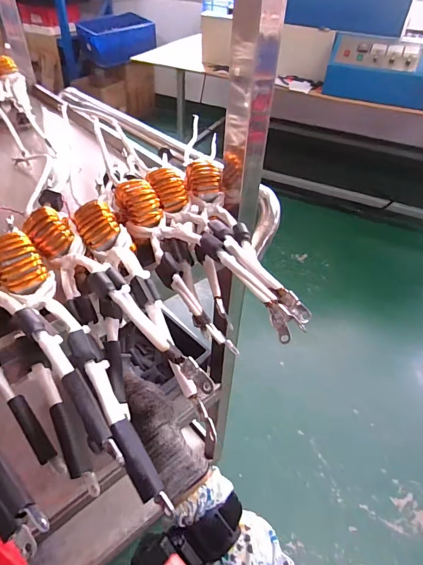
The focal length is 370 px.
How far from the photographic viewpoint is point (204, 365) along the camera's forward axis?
0.763 meters

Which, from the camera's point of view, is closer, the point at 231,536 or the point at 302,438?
the point at 231,536

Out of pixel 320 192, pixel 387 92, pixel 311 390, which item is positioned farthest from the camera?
pixel 320 192

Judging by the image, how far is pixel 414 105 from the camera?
5.187 feet

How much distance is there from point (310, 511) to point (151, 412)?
99.1 cm

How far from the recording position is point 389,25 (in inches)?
65.33

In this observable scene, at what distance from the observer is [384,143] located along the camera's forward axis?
2.064m

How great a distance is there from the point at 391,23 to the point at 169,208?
180.9cm

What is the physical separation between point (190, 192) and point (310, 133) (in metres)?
2.162

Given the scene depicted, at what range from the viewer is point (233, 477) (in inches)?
46.30

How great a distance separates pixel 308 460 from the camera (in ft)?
3.760

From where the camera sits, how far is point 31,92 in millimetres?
894

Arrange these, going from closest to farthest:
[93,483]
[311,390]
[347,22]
[93,483], [311,390], [347,22]

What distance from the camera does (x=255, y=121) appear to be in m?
0.425

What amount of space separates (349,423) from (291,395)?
9.64 inches

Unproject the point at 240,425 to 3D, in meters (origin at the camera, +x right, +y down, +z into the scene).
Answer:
(0.098, 0.492, 1.266)

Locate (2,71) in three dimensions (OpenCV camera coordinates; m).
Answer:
(-0.461, -0.464, 0.809)

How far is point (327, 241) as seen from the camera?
6.694 ft

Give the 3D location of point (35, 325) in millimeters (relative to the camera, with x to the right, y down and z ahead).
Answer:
(-141, 34, 293)

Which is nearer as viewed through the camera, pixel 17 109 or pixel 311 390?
pixel 17 109

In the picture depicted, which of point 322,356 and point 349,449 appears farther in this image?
point 322,356

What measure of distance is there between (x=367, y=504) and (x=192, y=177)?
111.2cm

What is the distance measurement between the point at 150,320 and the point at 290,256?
1.704 m
